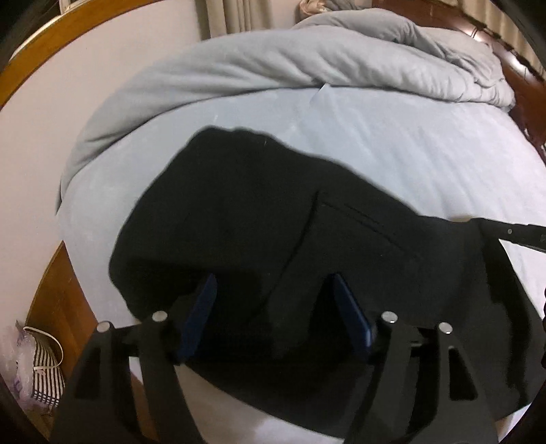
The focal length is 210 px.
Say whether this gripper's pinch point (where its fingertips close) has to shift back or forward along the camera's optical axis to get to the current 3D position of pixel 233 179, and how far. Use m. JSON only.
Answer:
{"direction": "forward", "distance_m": 0.040}

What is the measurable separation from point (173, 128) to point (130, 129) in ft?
0.269

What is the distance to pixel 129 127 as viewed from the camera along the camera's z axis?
0.768 ft

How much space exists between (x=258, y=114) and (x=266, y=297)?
0.239m

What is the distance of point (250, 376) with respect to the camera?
0.106 m

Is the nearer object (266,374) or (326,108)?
(266,374)

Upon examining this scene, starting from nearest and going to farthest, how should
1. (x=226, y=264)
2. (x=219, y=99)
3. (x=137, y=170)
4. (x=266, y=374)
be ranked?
1. (x=266, y=374)
2. (x=226, y=264)
3. (x=137, y=170)
4. (x=219, y=99)

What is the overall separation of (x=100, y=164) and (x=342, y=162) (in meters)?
0.326

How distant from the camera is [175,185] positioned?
173mm

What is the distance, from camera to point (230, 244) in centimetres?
14.5

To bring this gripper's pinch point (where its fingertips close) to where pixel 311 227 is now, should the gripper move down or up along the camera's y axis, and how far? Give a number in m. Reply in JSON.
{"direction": "up", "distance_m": 0.034}

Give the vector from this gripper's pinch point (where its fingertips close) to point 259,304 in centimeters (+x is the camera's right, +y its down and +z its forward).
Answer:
(-0.9, 1.4, -0.3)

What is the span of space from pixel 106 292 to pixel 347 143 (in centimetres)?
31.8

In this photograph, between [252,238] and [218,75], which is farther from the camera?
[218,75]

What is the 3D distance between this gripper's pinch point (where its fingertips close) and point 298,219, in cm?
5.0

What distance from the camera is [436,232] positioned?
0.558ft

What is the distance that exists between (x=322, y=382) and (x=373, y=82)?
46.3 centimetres

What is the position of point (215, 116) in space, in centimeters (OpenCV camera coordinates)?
(-8.0, -15.2, 25.4)

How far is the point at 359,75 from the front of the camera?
0.291 metres

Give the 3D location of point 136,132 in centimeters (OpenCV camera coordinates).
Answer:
(-20.4, -14.0, 23.9)

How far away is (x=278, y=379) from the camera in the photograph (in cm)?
10.6

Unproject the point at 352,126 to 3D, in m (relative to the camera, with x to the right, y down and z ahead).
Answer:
(0.112, -0.143, 0.259)

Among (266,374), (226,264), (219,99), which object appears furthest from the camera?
(219,99)

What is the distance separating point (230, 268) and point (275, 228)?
0.042 metres

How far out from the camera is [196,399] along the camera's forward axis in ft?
0.384

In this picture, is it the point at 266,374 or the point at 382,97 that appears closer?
the point at 266,374

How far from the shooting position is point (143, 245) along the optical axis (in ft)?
0.461
